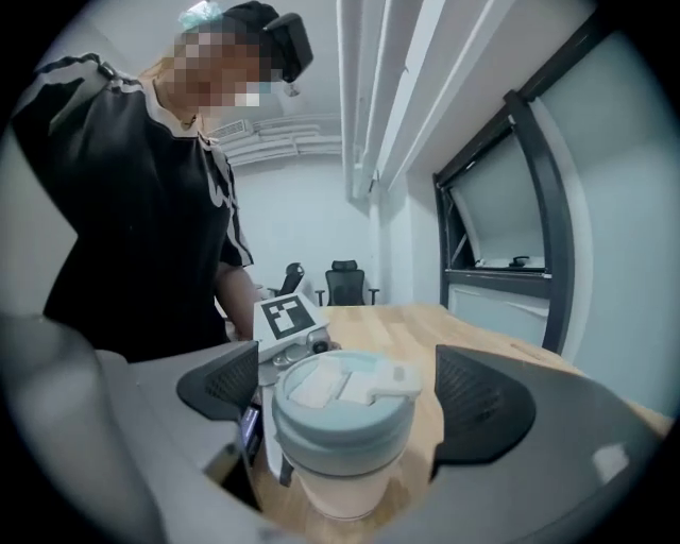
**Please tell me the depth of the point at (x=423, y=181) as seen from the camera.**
The point at (x=423, y=181) sits about 1.20 metres away.

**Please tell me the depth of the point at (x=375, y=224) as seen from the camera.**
The point at (x=375, y=224) sits about 1.83 metres away.

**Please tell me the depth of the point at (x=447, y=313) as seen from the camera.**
The point at (x=447, y=313) sits about 0.70 metres away.

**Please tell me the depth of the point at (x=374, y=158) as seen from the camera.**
The point at (x=374, y=158) sits about 1.26 metres away.

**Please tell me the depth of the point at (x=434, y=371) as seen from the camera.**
The point at (x=434, y=371) sits about 0.30 metres away.

